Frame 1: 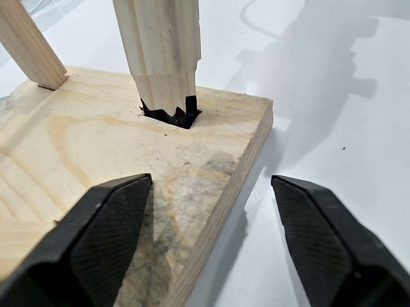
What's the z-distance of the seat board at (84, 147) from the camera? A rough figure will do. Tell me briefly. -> Looks like 12 centimetres.
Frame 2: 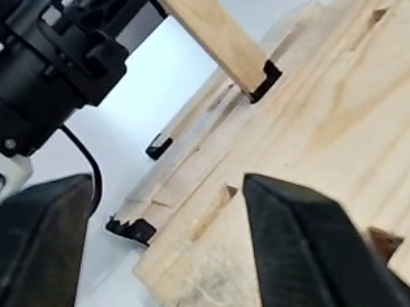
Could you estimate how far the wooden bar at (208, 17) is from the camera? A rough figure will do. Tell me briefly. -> Somewhere near 25 centimetres.
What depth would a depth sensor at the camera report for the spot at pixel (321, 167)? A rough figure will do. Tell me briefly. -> Around 18 centimetres.
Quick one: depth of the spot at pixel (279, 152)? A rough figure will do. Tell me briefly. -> 21 centimetres or so.
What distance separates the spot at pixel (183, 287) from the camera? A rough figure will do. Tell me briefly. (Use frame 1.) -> The camera is 8 centimetres from the spot at pixel (183, 287).
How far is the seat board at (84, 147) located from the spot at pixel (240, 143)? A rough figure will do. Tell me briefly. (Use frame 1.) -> approx 9 centimetres
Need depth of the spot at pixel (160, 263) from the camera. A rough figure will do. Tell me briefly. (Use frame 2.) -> About 20 centimetres from the camera.
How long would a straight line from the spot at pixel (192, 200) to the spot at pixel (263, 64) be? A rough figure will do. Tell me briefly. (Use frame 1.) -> Around 15 centimetres, point to point.
